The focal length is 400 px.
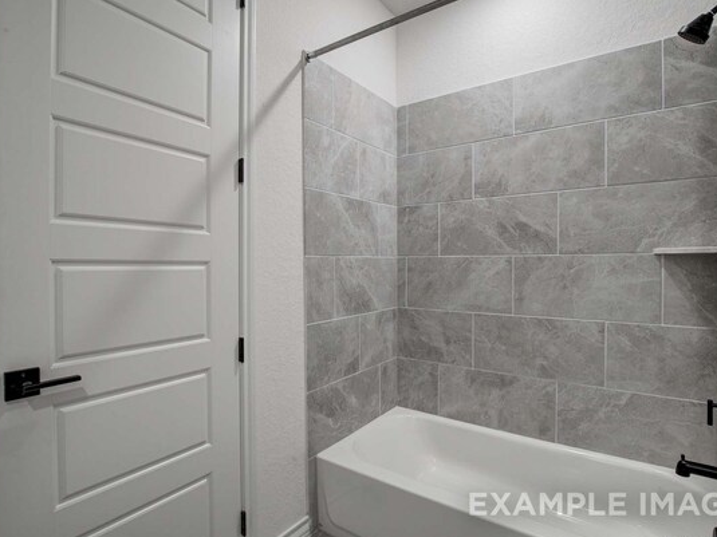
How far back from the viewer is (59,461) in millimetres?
1089

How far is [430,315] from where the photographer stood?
2.39 metres

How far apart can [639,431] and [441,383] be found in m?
0.95

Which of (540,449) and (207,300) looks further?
(540,449)

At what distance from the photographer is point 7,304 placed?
38.7 inches

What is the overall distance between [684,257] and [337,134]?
1.65 meters

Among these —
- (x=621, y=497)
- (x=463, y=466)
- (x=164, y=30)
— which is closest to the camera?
(x=164, y=30)

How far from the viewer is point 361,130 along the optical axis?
85.9 inches

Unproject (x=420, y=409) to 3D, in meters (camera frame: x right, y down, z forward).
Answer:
(0.38, 0.87, 2.46)

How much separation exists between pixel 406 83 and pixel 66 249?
6.83 ft

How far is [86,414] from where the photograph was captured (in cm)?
114

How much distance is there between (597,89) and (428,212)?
3.28 feet

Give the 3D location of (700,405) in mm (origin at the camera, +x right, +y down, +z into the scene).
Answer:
(1448, 579, 1720)

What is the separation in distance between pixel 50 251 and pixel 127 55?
2.10ft

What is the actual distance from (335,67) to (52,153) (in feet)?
4.60

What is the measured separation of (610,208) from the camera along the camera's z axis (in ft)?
6.06

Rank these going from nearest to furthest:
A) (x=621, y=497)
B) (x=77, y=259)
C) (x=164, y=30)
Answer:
(x=77, y=259) → (x=164, y=30) → (x=621, y=497)

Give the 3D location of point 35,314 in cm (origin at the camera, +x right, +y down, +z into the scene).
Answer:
(-86, 12, 103)

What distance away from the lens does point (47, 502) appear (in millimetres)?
1062

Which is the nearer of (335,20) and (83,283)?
(83,283)

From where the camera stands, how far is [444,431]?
229 cm

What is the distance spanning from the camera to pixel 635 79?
1.79m

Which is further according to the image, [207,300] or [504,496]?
[504,496]
